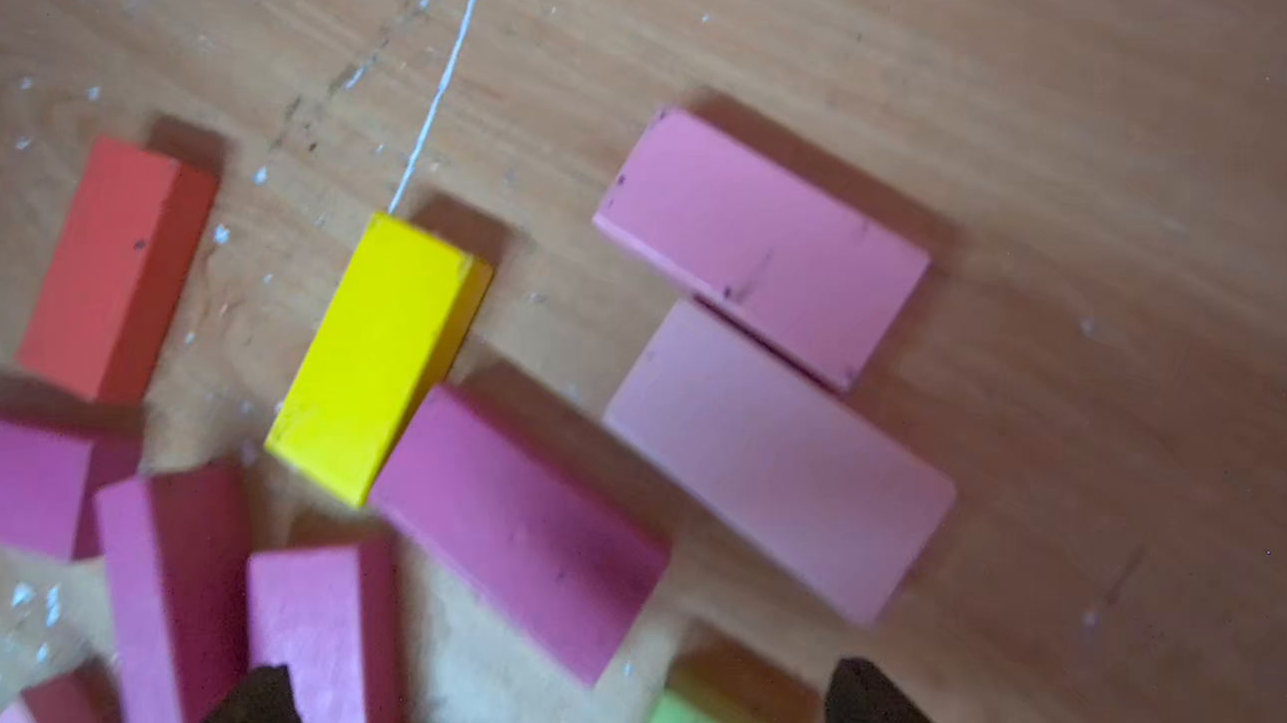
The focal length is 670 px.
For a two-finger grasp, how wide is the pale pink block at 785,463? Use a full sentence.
The real-world width of the pale pink block at 785,463 is close to 0.031 m.
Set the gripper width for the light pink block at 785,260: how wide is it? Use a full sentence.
The light pink block at 785,260 is approximately 0.030 m in width.
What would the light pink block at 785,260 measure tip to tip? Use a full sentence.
The estimate for the length of the light pink block at 785,260 is 0.061 m.
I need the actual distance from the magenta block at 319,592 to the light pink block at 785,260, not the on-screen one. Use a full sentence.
The estimated distance from the light pink block at 785,260 to the magenta block at 319,592 is 0.120 m.
